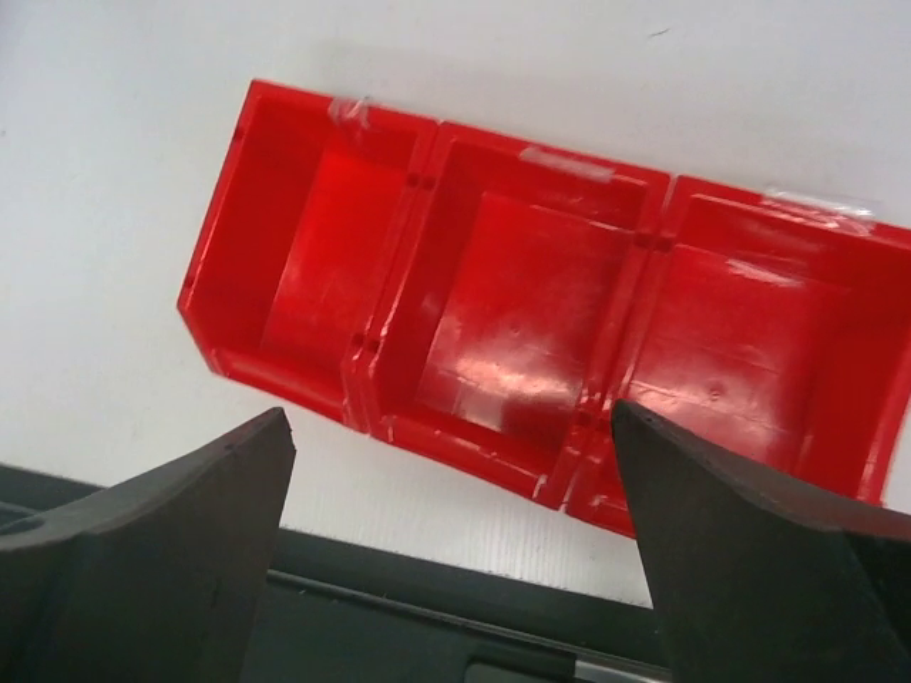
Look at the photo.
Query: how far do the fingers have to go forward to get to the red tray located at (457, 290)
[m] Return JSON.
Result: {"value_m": 0.171}
